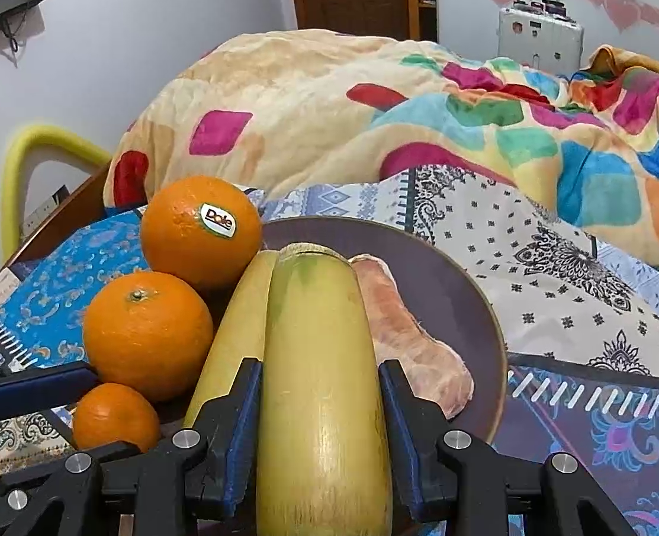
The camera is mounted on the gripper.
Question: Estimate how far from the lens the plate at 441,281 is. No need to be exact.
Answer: 18 centimeters

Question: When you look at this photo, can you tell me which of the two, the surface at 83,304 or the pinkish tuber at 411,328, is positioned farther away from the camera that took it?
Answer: the surface at 83,304

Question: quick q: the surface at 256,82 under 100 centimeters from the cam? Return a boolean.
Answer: true

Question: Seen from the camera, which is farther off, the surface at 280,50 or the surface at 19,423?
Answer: the surface at 280,50

